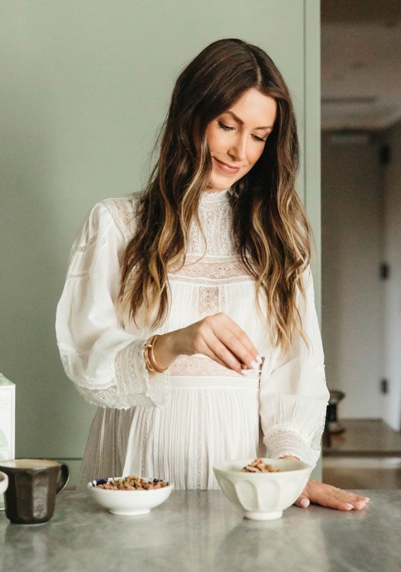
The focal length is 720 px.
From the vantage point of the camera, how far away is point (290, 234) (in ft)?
5.47

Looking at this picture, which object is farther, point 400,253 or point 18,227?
point 400,253

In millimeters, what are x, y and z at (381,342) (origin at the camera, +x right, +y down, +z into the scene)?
(1373, 427, 5508)

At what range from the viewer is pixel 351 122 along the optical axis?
556cm

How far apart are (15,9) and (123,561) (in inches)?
70.3

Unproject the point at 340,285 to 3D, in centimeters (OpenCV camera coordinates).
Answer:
(104, -1, 538)

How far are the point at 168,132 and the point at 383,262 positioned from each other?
13.4 ft

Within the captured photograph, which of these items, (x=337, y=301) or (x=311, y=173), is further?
(x=337, y=301)

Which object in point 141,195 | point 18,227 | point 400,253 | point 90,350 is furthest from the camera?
point 400,253

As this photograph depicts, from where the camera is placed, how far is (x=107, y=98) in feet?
7.14

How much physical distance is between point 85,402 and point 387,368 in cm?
376

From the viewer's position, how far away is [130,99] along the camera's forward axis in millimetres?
2182

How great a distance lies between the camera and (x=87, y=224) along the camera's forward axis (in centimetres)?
159

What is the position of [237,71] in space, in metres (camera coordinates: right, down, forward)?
(0.08, -0.45, 1.53)

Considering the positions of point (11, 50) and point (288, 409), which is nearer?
point (288, 409)

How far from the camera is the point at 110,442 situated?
5.32ft

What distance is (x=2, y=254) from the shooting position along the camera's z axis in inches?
85.0

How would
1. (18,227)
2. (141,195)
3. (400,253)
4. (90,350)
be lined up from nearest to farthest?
(90,350)
(141,195)
(18,227)
(400,253)

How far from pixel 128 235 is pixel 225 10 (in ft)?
3.13

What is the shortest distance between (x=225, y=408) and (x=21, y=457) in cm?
89

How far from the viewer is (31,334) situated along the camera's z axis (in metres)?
2.15

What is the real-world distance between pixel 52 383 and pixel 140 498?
1.15m

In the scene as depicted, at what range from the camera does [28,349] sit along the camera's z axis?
2.15m
